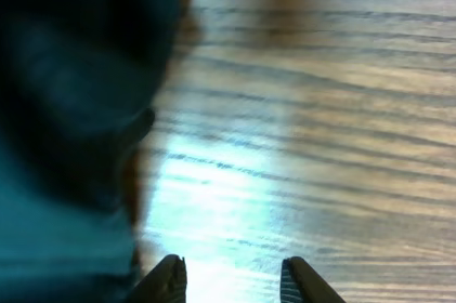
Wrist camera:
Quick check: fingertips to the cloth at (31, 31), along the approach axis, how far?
22 millimetres
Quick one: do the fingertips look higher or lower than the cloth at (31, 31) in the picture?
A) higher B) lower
B
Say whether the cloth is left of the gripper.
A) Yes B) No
A
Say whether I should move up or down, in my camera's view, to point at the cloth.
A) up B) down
A
